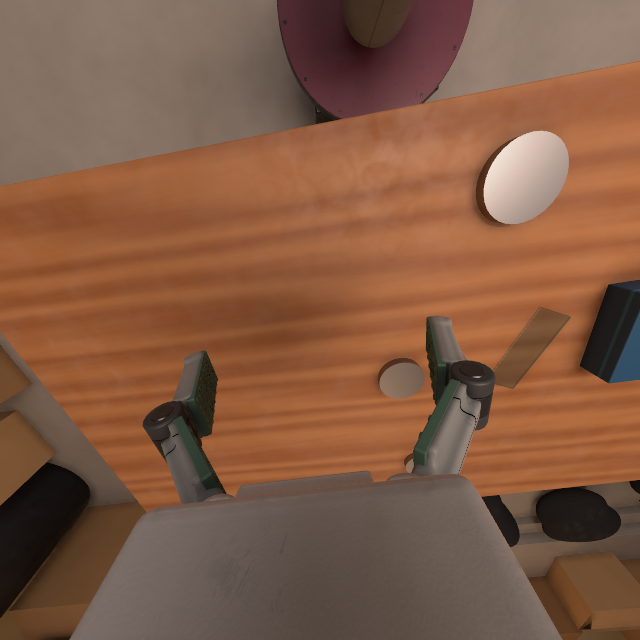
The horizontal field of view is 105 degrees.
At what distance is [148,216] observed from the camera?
292 millimetres

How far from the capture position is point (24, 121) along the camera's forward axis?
2.847 feet

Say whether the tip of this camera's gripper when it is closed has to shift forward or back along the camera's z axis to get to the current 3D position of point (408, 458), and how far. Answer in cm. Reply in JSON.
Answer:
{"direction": "forward", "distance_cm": 31.8}

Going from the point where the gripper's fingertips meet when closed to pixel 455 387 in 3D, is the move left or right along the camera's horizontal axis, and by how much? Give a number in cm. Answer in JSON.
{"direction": "right", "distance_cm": 5.4}

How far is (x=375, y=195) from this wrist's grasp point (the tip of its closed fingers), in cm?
22.1

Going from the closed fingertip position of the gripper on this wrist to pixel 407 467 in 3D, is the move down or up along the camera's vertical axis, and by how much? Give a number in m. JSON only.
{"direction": "down", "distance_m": 0.273}

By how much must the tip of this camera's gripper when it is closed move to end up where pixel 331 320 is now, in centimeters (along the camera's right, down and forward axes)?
(1.9, -1.8, 19.7)

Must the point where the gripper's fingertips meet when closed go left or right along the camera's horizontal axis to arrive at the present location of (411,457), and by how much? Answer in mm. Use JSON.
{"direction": "right", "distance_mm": 181}

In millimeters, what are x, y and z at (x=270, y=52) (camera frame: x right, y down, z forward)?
(-164, -886, 801)

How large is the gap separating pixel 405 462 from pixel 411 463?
11mm

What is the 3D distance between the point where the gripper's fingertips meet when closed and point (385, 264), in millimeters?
208

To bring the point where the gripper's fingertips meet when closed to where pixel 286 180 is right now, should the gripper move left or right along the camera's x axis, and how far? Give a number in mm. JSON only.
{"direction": "left", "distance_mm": 36}

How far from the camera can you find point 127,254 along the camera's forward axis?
311 millimetres

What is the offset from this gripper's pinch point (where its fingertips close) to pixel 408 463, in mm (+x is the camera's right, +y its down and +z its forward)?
(176, 262, 317)

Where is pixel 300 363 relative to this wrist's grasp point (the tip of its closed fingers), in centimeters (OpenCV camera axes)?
(-2.9, 5.0, 22.8)

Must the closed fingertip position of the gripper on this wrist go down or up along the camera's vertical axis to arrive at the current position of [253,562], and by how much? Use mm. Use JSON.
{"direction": "down", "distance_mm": 25}

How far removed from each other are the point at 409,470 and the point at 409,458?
3.1cm

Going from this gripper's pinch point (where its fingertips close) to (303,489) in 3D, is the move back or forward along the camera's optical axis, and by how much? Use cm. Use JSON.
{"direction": "back", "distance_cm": 9.8}

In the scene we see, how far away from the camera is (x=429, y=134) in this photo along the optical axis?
26.2cm
